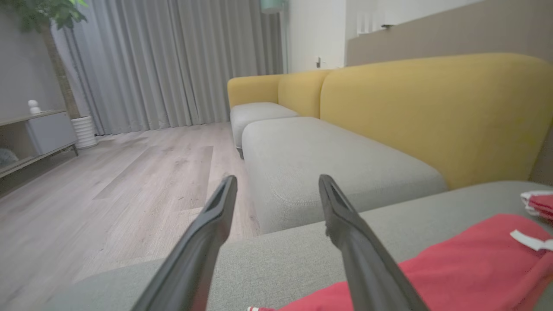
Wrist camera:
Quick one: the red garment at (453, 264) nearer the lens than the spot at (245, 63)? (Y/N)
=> Y
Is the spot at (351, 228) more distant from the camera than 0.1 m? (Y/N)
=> N
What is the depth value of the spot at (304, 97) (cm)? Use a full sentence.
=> The distance from the camera to the spot at (304, 97) is 178.2 cm.
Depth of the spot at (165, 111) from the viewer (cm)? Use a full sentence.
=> From the lens, the spot at (165, 111) is about 321.0 cm away.
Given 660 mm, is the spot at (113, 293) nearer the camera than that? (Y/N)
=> Y
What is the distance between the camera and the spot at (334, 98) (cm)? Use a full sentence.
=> The spot at (334, 98) sits 135.6 cm from the camera.
